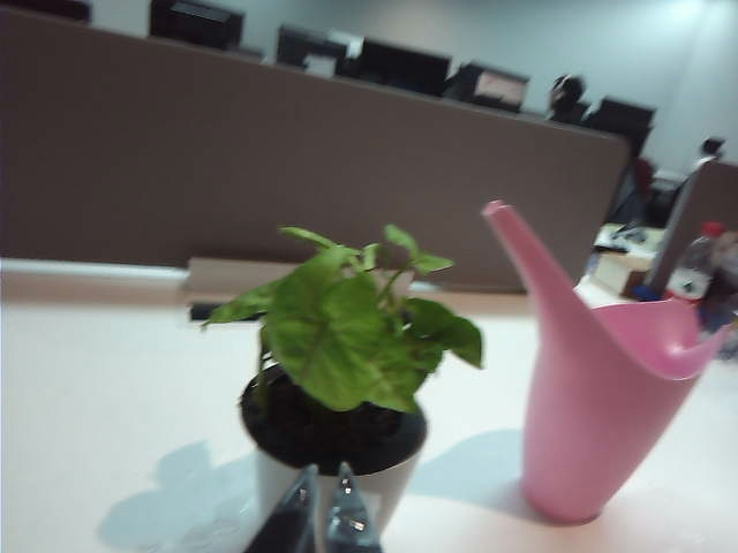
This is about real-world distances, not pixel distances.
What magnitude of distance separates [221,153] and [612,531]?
2.156ft

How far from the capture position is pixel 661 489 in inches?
23.13

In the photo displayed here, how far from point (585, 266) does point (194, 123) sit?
0.815 metres

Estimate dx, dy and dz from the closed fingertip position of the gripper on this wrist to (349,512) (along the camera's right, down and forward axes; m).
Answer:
(0.005, -0.001, -0.013)

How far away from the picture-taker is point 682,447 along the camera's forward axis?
67.8cm

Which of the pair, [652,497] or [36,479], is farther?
[652,497]

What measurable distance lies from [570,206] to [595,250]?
402mm

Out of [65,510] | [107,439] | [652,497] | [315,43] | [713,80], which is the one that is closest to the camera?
[65,510]

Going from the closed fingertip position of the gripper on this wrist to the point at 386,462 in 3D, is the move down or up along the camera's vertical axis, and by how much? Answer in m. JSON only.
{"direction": "down", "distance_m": 0.084}

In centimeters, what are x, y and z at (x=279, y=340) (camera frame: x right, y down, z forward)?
(-5.4, 3.4, 28.6)

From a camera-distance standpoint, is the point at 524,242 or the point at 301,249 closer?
the point at 524,242

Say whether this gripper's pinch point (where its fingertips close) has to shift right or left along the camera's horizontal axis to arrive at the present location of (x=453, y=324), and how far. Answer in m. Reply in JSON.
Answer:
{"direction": "right", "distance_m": 0.060}

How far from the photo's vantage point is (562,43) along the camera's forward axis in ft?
16.125

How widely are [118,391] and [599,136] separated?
87.6 centimetres

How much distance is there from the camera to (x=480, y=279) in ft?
3.359

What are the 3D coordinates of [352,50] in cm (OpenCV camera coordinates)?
(-18.2, -156.8, 361.2)

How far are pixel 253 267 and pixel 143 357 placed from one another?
24.3 centimetres

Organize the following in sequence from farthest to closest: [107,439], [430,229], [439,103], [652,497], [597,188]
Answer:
1. [597,188]
2. [430,229]
3. [439,103]
4. [652,497]
5. [107,439]

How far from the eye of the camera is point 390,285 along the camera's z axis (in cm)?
37.6

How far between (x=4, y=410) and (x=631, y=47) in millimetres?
5558

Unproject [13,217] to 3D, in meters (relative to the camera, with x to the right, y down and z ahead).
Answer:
(-0.480, -0.080, 0.690)

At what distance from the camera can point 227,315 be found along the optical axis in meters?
0.317

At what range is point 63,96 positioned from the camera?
0.646 meters

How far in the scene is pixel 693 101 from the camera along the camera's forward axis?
4790 millimetres

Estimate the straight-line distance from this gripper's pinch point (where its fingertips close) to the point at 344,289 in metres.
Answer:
0.160

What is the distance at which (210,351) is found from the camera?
0.650 metres
